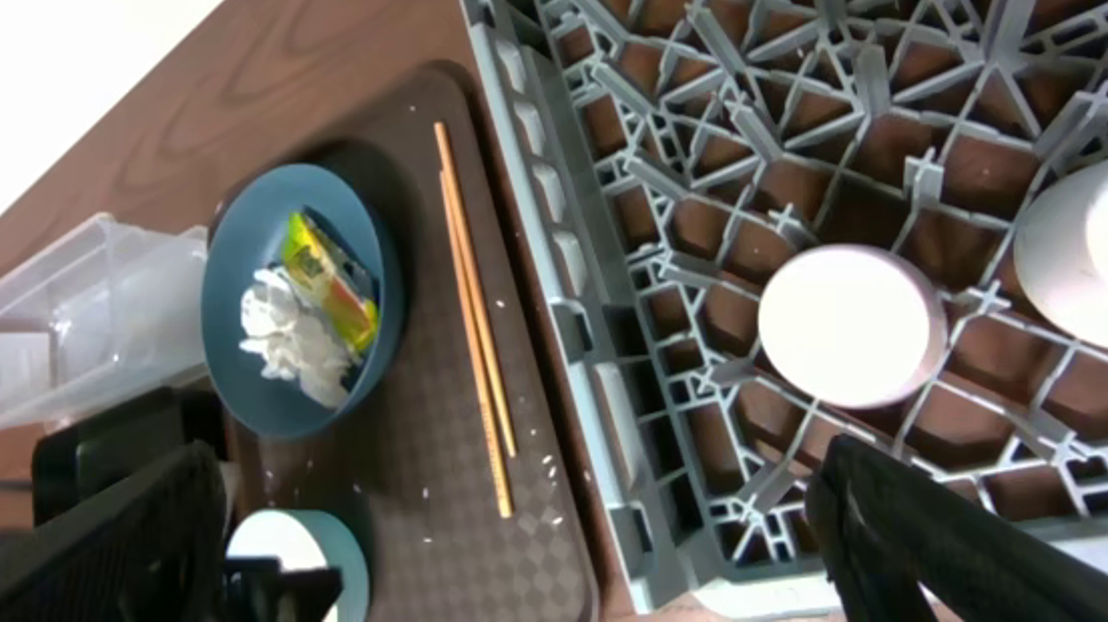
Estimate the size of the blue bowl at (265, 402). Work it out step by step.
Real size ≈ 20.1 cm
Edges: (303, 165), (303, 436)
Size in pixels = 436 − 165 = 271 px
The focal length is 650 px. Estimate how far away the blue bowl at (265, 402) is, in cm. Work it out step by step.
Depth = focal length × real size ÷ size in pixels = 650 × 20.1 ÷ 271 = 48.2 cm
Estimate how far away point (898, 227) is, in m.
0.317
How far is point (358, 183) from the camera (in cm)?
51.8
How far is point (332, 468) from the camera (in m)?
0.502
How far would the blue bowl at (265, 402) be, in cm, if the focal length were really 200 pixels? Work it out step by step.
Depth = focal length × real size ÷ size in pixels = 200 × 20.1 ÷ 271 = 14.8 cm
